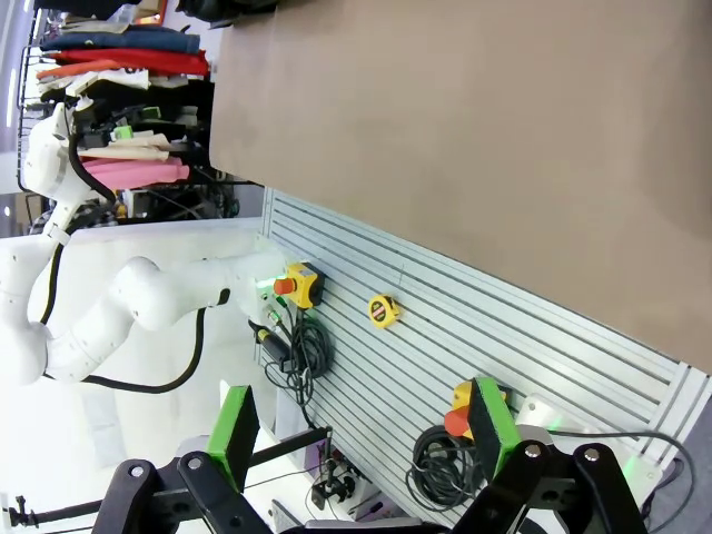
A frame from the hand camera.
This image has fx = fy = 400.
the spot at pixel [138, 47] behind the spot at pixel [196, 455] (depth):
1.272 m
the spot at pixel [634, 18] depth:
0.249 m
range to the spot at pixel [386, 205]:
0.534 m
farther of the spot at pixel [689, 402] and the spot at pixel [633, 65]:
The spot at pixel [689, 402]
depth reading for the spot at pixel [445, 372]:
0.664 m
